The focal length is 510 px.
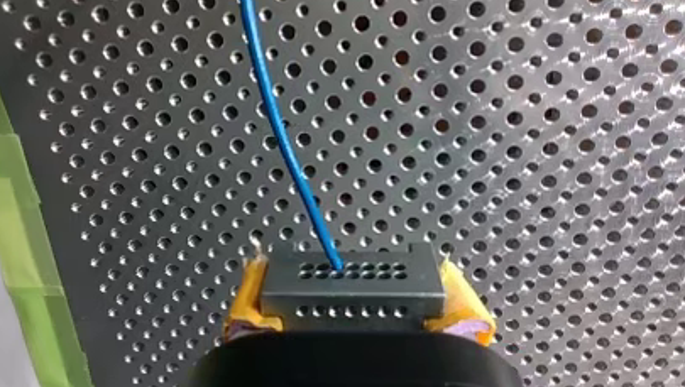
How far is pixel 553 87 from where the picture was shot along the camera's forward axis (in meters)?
0.280

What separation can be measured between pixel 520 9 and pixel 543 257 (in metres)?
0.149

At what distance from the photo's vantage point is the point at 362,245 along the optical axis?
1.065 feet

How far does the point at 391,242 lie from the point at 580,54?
0.150m

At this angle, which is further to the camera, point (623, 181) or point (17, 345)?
point (17, 345)

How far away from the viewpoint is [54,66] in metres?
0.293

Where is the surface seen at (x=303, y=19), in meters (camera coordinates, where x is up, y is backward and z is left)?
(0.093, -0.275, 0.021)

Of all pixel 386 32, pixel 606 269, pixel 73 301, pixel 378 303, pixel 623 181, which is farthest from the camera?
pixel 73 301

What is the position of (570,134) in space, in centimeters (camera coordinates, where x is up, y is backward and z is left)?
(3.4, -29.1, -13.0)

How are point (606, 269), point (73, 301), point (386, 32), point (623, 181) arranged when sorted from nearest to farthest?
1. point (386, 32)
2. point (623, 181)
3. point (606, 269)
4. point (73, 301)

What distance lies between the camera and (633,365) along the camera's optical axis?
1.146ft

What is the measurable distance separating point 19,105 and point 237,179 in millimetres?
133

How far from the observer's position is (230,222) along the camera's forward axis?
32.3 centimetres

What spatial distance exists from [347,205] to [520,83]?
121 mm

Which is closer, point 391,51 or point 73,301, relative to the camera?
point 391,51

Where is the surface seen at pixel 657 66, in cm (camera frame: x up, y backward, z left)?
(6.8, -27.3, -16.8)

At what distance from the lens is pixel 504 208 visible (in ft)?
1.012

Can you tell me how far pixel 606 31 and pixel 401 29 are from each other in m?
0.107

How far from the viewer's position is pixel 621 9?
0.264 meters

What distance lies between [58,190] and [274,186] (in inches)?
5.40

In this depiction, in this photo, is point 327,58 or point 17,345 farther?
point 17,345

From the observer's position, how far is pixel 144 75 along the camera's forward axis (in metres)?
0.292

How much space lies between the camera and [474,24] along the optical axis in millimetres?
271
